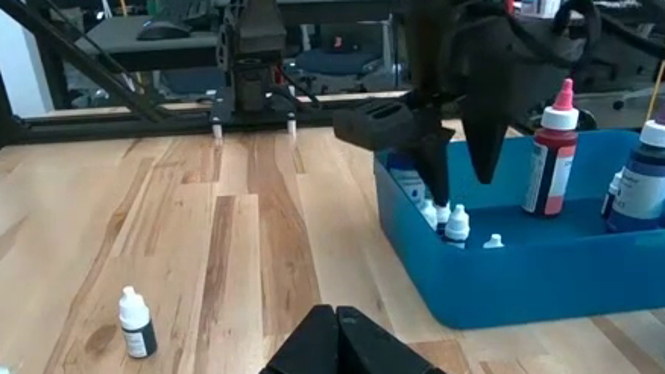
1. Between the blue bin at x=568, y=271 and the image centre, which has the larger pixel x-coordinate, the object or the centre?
The object.
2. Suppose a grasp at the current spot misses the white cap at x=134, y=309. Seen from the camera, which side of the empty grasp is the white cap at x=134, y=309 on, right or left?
Left.
